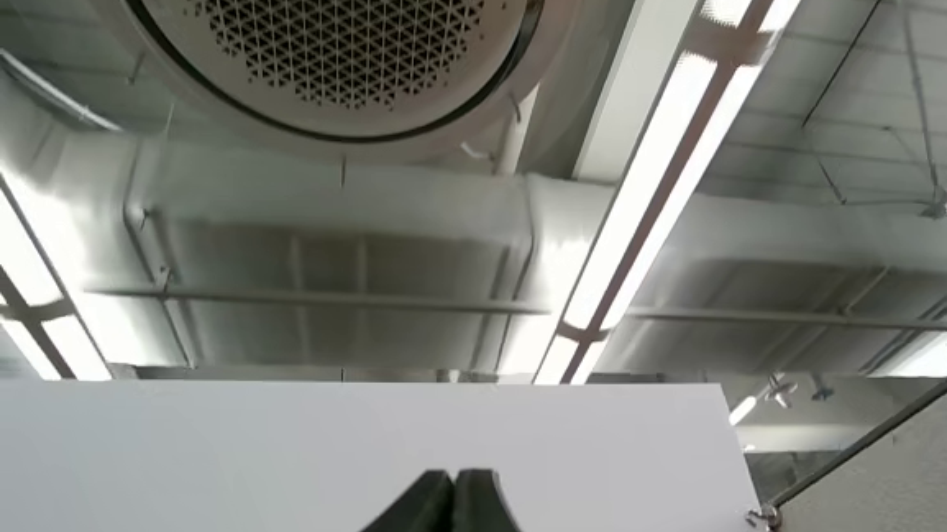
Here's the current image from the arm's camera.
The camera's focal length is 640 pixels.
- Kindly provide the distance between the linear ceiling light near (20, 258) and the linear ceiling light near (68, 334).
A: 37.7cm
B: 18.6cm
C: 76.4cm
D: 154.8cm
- A
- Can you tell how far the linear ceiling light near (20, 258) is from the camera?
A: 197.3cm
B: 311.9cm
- A
